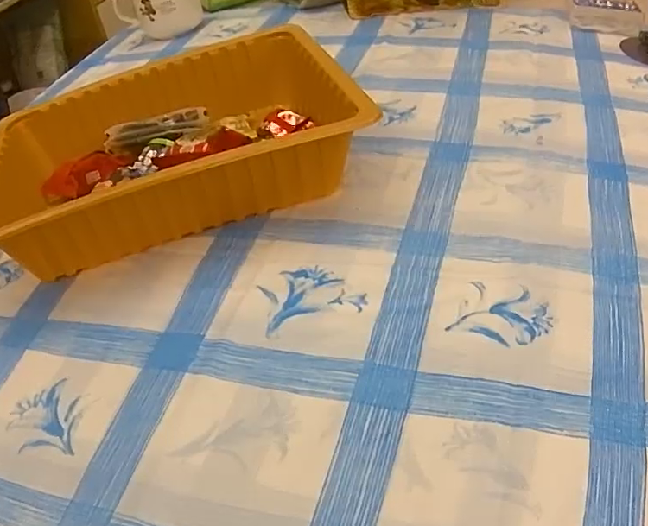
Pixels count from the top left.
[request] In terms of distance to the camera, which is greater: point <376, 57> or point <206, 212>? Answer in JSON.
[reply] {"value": "point <376, 57>"}
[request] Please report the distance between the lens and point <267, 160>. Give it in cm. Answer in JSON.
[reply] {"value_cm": 39.6}
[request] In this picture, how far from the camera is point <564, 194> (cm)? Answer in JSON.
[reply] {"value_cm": 41.5}
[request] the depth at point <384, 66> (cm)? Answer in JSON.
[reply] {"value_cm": 60.0}
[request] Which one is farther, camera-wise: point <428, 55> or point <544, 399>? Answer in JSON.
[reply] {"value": "point <428, 55>"}
